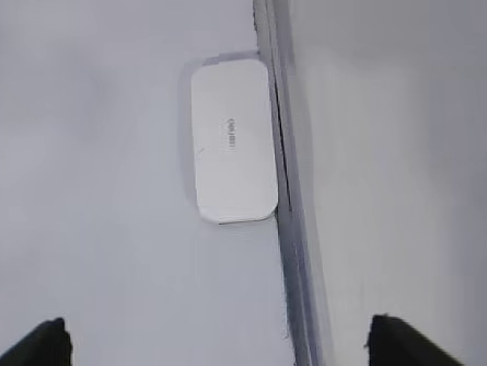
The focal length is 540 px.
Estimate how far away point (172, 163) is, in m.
0.45
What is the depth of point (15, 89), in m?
0.48
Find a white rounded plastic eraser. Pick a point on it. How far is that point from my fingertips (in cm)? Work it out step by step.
Where the fingertips would meet: at (216, 351), depth ≈ 12.1 cm
White rounded plastic eraser: at (232, 115), depth ≈ 41.7 cm
Ahead = object depth - fingertip depth = 41.7 - 12.1 = 29.6 cm
Right of the fingertips ≈ 1.0 cm
Down from the fingertips ≈ -12.1 cm
Straight-line distance = √(ahead² + right² + down²) = √(29.6² + 1.0² + (-12.1)²) = 32.0 cm
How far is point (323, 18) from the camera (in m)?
0.46
